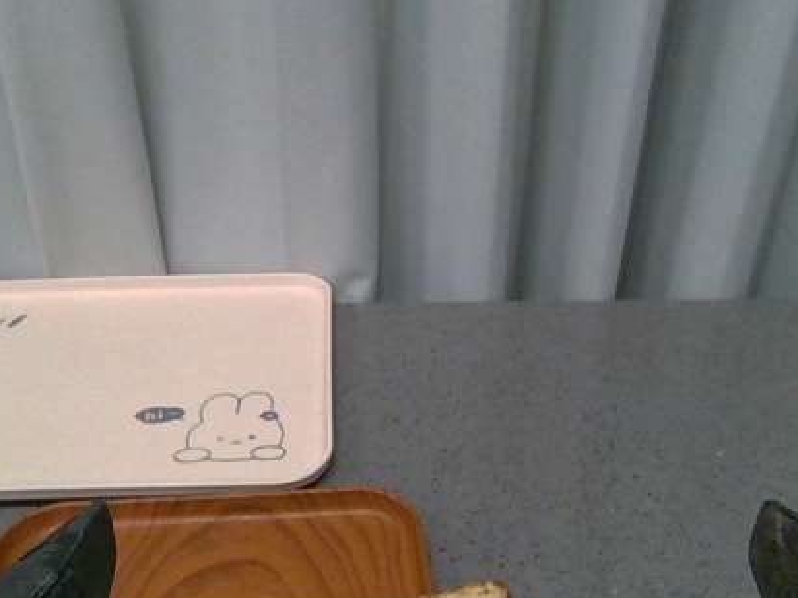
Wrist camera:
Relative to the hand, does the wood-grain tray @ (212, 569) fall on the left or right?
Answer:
Relative to the end effector, the wood-grain tray @ (212, 569) falls on the left.
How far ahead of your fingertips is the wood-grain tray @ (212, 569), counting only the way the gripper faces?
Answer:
For the fingertips to be even with the wood-grain tray @ (212, 569), the arm must advance 0.210 m.
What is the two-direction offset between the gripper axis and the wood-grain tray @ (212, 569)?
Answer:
The sideways and vertical offset from the gripper's axis to the wood-grain tray @ (212, 569) is 0.081 m left and 0.228 m down.
